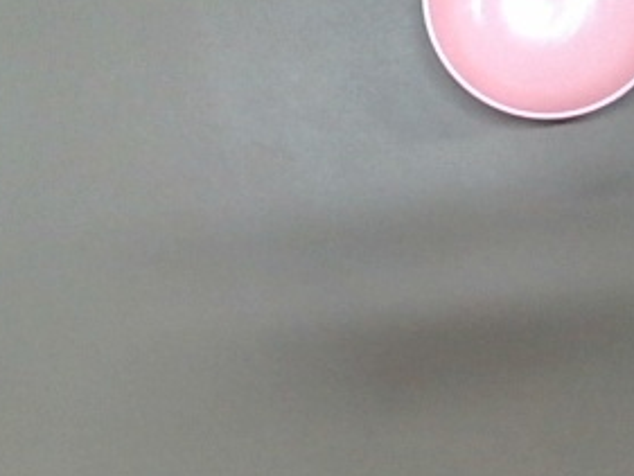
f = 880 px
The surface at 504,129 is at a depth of 520 millimeters.
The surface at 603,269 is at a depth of 523 millimeters.
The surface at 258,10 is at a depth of 532 millimeters.
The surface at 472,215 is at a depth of 530 millimeters.
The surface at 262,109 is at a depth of 539 millimeters.
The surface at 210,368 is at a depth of 566 millimeters.
